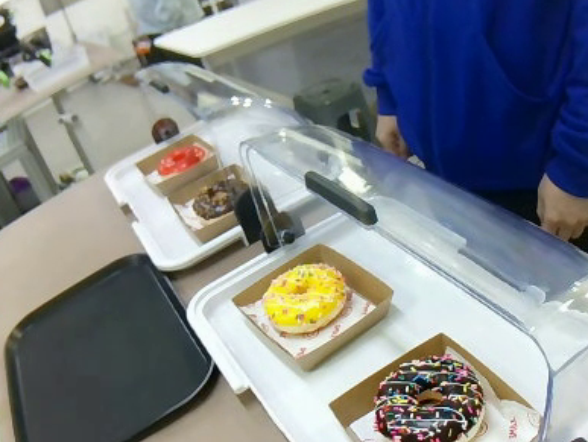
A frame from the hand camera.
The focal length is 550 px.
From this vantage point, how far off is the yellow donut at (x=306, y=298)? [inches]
From the viewpoint of this photo, the yellow donut at (x=306, y=298) is 22.8 inches away.

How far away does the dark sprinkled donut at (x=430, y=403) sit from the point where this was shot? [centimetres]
The dark sprinkled donut at (x=430, y=403) sits 42.2 centimetres from the camera.

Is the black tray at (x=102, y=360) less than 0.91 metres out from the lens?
yes

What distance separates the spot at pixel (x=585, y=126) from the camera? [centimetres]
The camera sees the spot at pixel (x=585, y=126) at a depth of 57.6 centimetres.

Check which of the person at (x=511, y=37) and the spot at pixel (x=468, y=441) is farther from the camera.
In this photo, of the person at (x=511, y=37) and the spot at pixel (x=468, y=441), the more distant one is the person at (x=511, y=37).

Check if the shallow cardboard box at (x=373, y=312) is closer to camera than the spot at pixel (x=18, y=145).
yes

